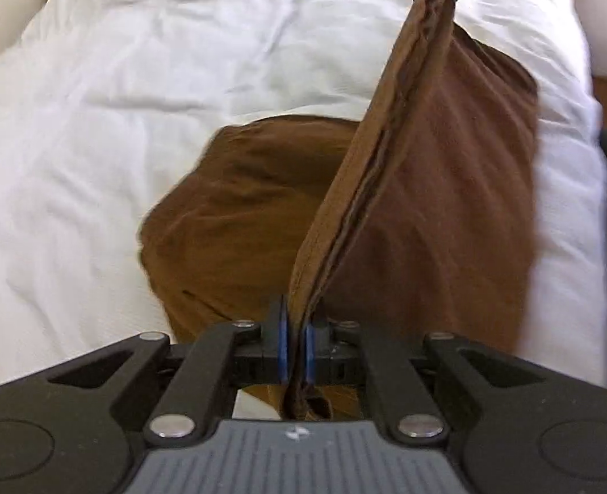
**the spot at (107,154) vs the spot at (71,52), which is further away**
The spot at (71,52).

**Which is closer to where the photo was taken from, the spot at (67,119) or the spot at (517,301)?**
The spot at (517,301).

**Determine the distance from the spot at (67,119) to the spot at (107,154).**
16 centimetres.

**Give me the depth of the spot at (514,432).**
6 centimetres.

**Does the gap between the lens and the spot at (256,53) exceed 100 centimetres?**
No.

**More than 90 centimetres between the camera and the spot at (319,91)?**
No.

